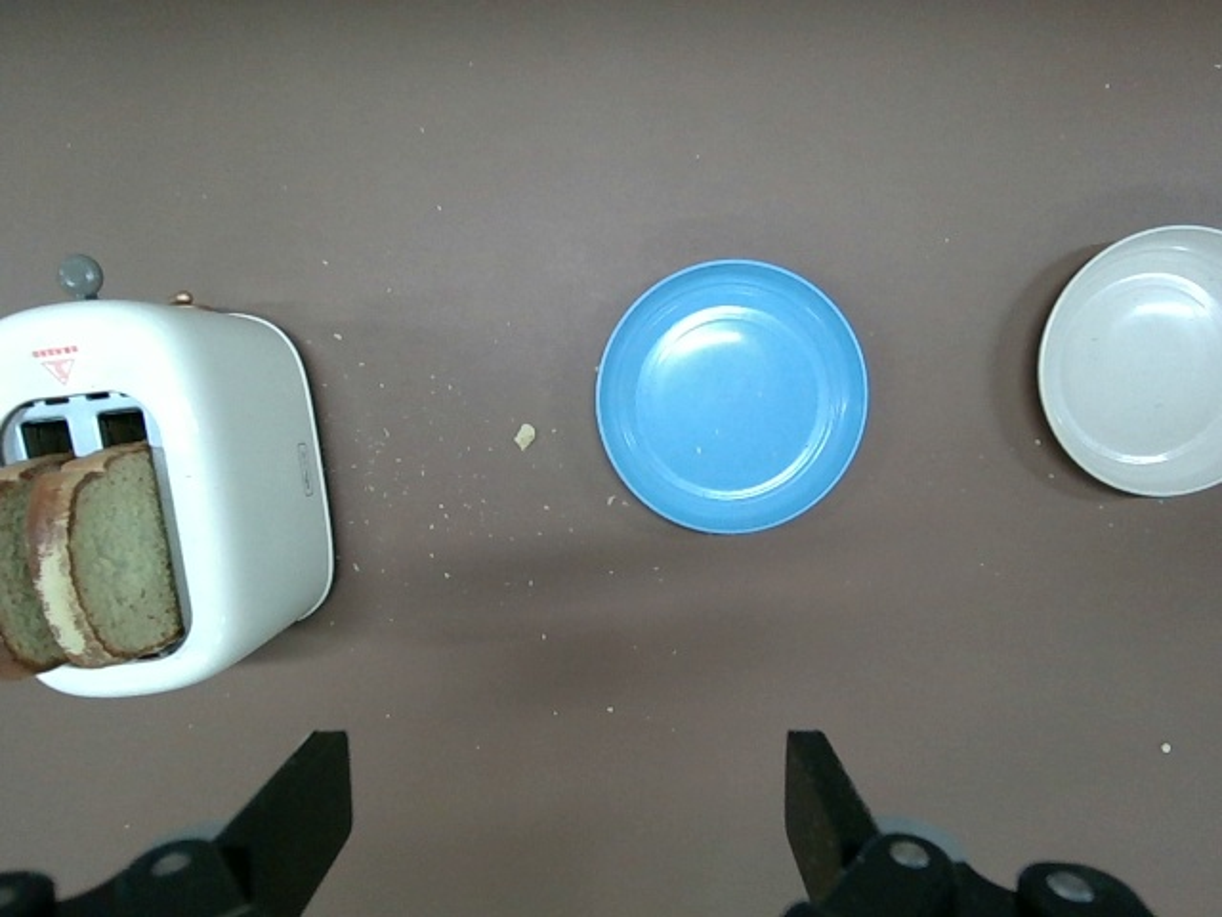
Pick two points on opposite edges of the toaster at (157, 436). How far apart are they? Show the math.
Real size ~ 21.4 cm
Endpoints: (135, 302), (198, 681)
Size in the image = sqrt((198 - 135)**2 + (681 - 302)**2) = 384 px
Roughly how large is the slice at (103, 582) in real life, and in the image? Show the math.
Real size ~ 10.3 cm
Endpoints: (81, 458), (118, 659)
Size in the image = sqrt((118 - 81)**2 + (659 - 458)**2) = 204 px
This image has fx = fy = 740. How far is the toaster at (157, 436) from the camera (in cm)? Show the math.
Depth = focal length * real size / size in the image = 740 * 21.4 / 384 = 41.2 cm
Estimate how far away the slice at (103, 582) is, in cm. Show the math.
Depth = focal length * real size / size in the image = 740 * 10.3 / 204 = 37.4 cm
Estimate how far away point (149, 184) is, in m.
0.54
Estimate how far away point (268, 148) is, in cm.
53.6
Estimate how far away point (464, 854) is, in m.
0.60
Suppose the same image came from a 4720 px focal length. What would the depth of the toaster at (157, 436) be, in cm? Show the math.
Depth = focal length * real size / size in the image = 4720 * 21.4 / 384 = 263.0 cm
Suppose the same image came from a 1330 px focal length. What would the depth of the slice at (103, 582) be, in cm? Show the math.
Depth = focal length * real size / size in the image = 1330 * 10.3 / 204 = 67.2 cm
